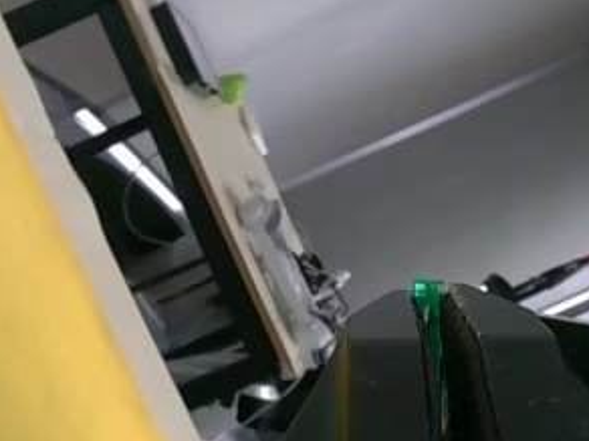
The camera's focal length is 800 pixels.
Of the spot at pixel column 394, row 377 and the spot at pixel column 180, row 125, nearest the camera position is the spot at pixel column 394, row 377.
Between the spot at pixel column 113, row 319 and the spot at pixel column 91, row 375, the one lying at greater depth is the spot at pixel column 113, row 319.
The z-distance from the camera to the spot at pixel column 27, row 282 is forty-seven centimetres.
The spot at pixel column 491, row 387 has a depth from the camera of seven centimetres.
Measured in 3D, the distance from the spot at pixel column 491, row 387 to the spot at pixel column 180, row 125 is one hundred twenty-five centimetres.
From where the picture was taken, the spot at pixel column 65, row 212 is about sixty-one centimetres away.
